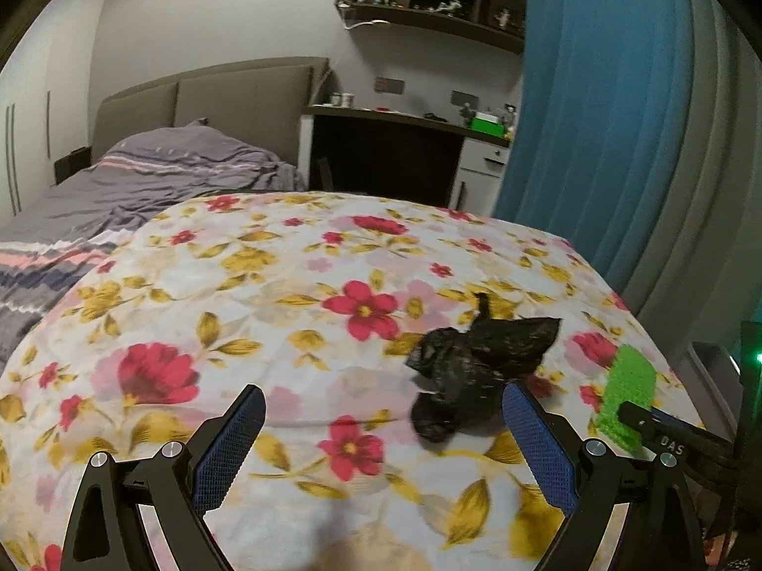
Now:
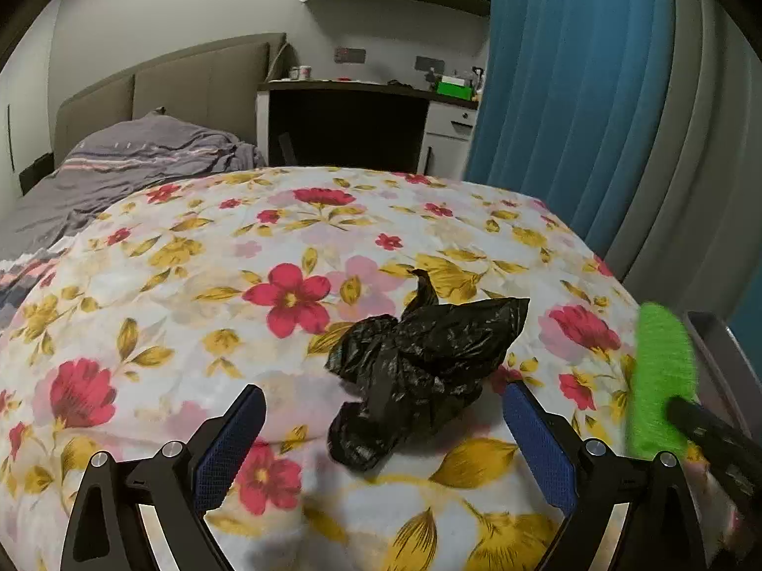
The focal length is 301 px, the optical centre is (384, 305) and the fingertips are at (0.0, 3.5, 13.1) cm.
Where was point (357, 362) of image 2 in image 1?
[433, 360]
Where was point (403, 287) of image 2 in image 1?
[457, 309]
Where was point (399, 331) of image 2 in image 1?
[468, 336]
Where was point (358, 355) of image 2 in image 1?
[434, 354]
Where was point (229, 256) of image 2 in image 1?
[303, 269]
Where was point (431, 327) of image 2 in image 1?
[492, 334]
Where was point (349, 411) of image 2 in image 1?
[423, 399]
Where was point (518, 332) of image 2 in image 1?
[554, 342]
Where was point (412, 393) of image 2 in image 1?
[480, 380]
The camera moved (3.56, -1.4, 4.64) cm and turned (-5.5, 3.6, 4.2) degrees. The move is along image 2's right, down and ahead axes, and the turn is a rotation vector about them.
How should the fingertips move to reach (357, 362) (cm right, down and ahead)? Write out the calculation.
Match in image 1: (433, 360)
Lens distortion: small
With the camera's turn undone = (433, 360) rotated by (5.5, -3.6, -4.2) degrees = (416, 327)
Shift in x = 416 - 357 = 59 px
Pixels from centre = 416 - 384 = 32 px
Depth = (focal length * move right - pixels from centre * move ahead) / shift = (301 * 3.56 - 32 * 4.64) / 59 = (1071.56 - 148.48) / 59 = 923.08 / 59 = 15.6 cm
Right of the camera = (x - centre x) * depth / focal length = (357 - 384) * 15.6 / 301 = -1.4 cm
Down from the camera = (y - centre y) * depth / focal length = (362 - 305) * 15.6 / 301 = 3.0 cm
From the fingertips = (right, down, depth) - fingertips = (-1.4, 3.0, 15.6) - (0.0, 3.5, 13.1) = (-1.4, -0.5, 2.5) cm
Would closing now pinch that exact spot? no
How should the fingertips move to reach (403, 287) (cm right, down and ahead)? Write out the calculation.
Match in image 1: (457, 309)
Lens distortion: small
With the camera's turn undone = (457, 309) rotated by (5.5, -3.6, -4.2) degrees = (437, 276)
Shift in x = 437 - 403 = 34 px
Pixels from centre = 437 - 384 = 53 px
Depth = (focal length * move right - pixels from centre * move ahead) / shift = (301 * 3.56 - 53 * 4.64) / 34 = (1071.56 - 245.92) / 34 = 825.64 / 34 = 24.3 cm
Right of the camera = (x - centre x) * depth / focal length = (403 - 384) * 24.3 / 301 = 1.5 cm
Down from the camera = (y - centre y) * depth / focal length = (287 - 305) * 24.3 / 301 = -1.5 cm
From the fingertips = (right, down, depth) - fingertips = (1.5, -1.5, 24.3) - (0.0, 3.5, 13.1) = (1.5, -5.0, 11.2) cm
Would closing now pinch that exact spot? no
